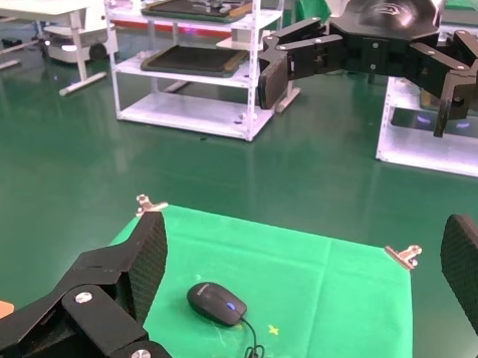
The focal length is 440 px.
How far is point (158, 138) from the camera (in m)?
2.639
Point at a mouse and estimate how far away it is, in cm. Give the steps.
Position in the image: (212, 300)
Edge pixels: (191, 288), (241, 317)
Apparent size = √((241 - 191)² + (317 - 288)²) = 58 px
Physical size ≈ 9.1 cm
Distance = focal length × physical size / apparent size = 440 × 9.1 / 58 = 69.0 cm
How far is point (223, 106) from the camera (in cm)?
301.0
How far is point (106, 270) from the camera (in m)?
0.119
